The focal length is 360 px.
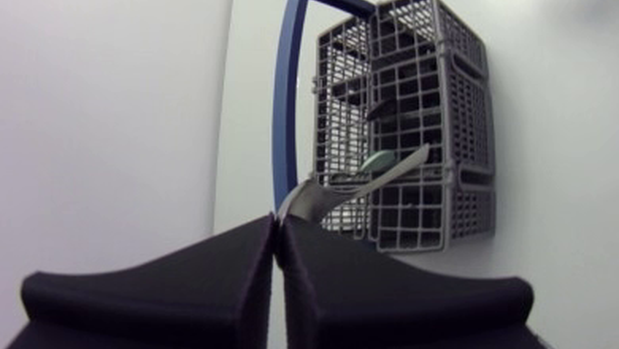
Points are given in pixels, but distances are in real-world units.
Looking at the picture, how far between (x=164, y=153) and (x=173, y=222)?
0.482ft

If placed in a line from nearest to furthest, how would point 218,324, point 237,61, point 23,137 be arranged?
point 218,324 < point 23,137 < point 237,61

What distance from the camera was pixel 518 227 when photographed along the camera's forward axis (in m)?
0.307

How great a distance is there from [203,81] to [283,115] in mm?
601

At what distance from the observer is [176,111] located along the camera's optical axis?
72.3 cm

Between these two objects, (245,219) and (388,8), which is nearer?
(388,8)

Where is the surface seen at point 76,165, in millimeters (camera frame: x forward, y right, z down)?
(574, -433, -5)

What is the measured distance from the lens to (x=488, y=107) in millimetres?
327

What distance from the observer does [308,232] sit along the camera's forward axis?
3.54 inches

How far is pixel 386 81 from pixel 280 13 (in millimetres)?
431

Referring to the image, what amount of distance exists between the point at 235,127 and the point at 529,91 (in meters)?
0.562

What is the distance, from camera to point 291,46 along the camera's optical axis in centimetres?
24.1

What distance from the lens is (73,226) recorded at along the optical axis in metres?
0.563

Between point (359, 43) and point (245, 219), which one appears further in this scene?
point (245, 219)

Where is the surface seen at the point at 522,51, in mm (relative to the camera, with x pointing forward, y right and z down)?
(309, 224, -118)

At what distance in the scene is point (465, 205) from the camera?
0.903ft

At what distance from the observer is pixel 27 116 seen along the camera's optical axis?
50.7cm

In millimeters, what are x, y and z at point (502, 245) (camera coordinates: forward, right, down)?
(318, 192, 74)

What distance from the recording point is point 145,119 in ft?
2.209

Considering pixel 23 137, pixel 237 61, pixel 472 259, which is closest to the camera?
pixel 472 259

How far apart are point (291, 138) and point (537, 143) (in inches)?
9.50

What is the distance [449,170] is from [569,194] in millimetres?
143

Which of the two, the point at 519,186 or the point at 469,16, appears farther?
the point at 469,16
